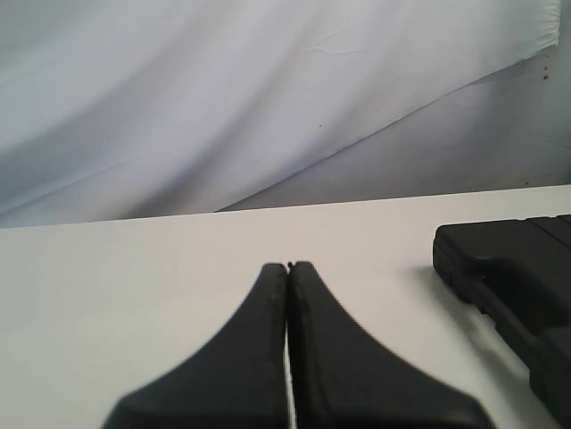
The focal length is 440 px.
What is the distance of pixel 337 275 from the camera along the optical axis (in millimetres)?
523

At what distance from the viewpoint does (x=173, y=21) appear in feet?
2.622

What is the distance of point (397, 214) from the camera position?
66.7cm

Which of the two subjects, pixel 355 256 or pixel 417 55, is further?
pixel 417 55

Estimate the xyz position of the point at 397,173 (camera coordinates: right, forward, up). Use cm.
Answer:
(26.1, 100.9, 4.8)

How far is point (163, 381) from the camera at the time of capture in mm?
62

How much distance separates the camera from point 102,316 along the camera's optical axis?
0.472 meters

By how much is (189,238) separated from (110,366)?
0.245m

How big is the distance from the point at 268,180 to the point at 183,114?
0.226m

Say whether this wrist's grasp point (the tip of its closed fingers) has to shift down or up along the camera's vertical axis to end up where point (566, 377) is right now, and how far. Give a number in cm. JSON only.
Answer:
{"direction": "down", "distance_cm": 9.2}

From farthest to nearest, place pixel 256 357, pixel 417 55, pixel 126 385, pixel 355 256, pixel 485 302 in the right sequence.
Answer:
1. pixel 417 55
2. pixel 355 256
3. pixel 485 302
4. pixel 126 385
5. pixel 256 357

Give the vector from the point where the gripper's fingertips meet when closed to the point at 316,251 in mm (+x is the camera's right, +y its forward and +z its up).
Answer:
(41, 455, -43)

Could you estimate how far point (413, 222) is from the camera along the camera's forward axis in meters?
0.640

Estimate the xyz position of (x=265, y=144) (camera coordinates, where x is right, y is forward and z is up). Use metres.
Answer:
(-0.039, 0.923, 0.106)

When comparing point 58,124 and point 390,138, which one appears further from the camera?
point 390,138

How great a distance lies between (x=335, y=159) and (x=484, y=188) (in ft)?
1.239

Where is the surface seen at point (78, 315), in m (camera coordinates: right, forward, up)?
(-0.220, 0.476, -0.130)

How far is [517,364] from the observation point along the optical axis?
0.385 metres

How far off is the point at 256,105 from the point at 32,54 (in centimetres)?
40.4

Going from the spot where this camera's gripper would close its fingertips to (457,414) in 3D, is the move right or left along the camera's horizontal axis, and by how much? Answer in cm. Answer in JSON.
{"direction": "right", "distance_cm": 1.9}

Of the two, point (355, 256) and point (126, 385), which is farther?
point (355, 256)

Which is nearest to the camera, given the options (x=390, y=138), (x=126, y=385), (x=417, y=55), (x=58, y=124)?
(x=126, y=385)

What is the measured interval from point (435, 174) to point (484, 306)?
648 mm

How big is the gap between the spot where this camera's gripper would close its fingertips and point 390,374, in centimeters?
5.7

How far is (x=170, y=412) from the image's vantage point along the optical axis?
0.170 ft

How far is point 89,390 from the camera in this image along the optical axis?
381 millimetres
